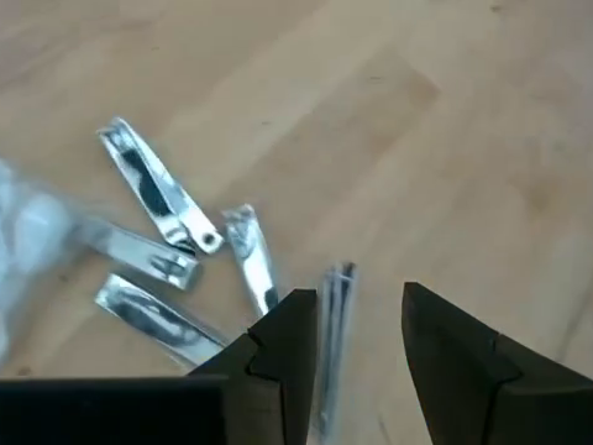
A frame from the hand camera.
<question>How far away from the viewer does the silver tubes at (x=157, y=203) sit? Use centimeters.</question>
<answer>19.7 centimeters.</answer>
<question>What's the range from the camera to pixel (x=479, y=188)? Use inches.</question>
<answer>9.4 inches.</answer>
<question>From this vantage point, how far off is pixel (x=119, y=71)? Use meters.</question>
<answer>0.222 meters.</answer>
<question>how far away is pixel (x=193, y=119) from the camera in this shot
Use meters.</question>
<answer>0.220 meters.</answer>
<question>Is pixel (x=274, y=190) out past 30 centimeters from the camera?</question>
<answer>No.</answer>
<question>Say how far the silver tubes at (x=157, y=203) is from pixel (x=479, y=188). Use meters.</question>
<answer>0.184 meters.</answer>
